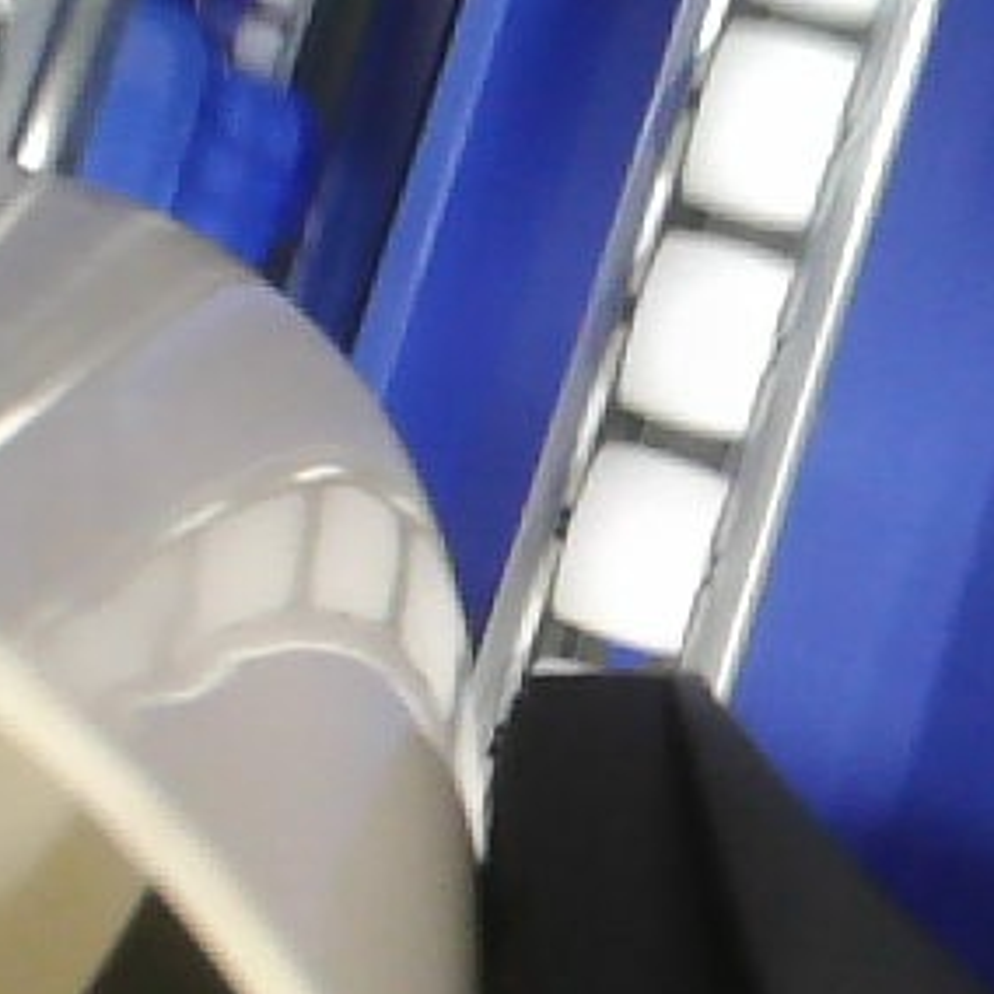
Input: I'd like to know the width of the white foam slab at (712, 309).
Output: around 2.3 centimetres
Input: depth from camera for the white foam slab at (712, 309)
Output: around 27.5 centimetres
